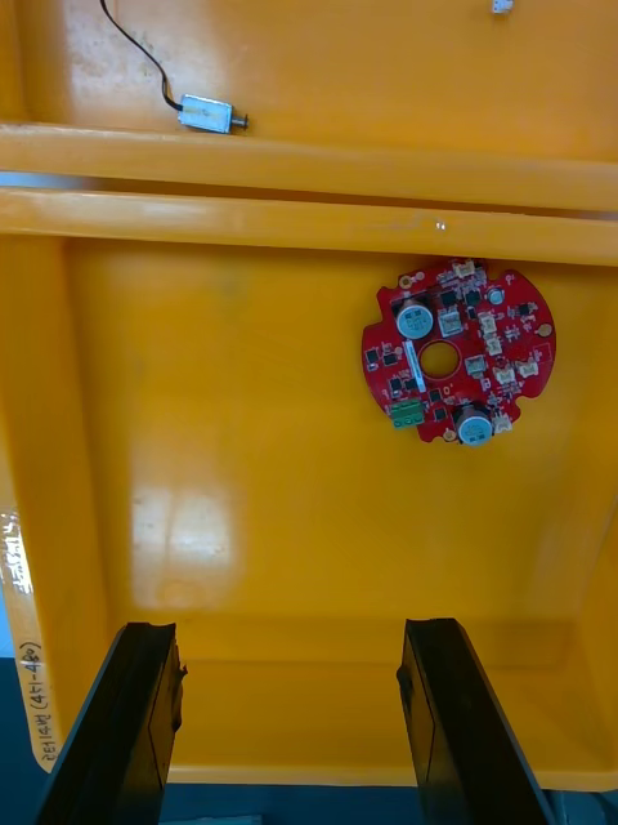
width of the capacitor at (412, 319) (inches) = 0.7
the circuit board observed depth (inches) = 9.4
